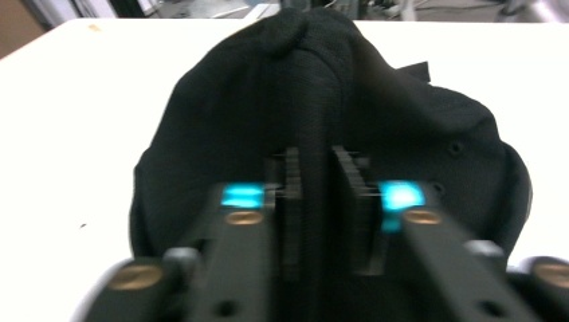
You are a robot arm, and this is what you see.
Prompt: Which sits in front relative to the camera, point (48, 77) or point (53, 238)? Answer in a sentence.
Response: Point (53, 238) is the nearer one.

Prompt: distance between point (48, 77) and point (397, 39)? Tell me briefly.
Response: Just about 15.1 inches.

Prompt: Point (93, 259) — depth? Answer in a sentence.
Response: I'd say 6.6 inches.

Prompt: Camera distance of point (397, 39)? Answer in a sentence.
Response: It's 10.9 inches away.

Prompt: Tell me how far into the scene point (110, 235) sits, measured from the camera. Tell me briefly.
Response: About 6.9 inches.

